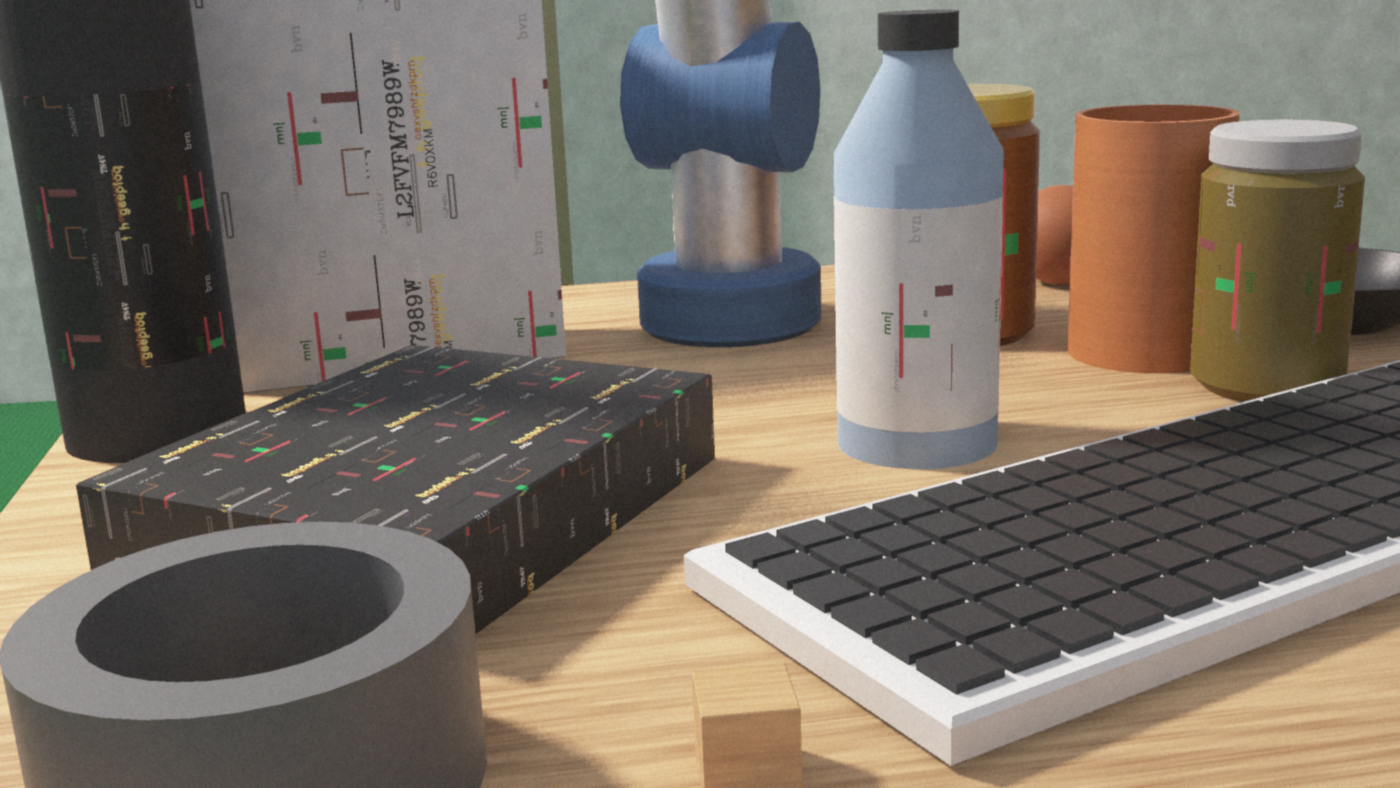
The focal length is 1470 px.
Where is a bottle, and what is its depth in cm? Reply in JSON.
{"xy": [918, 258], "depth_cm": 54.1}
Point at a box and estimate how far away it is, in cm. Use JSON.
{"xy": [429, 462], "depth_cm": 48.7}
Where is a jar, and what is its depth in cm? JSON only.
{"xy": [1276, 256], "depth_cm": 59.9}
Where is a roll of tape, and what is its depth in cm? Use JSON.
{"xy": [248, 625], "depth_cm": 39.5}
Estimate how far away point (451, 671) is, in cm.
34.2
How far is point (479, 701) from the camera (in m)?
0.365
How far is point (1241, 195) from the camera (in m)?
0.601
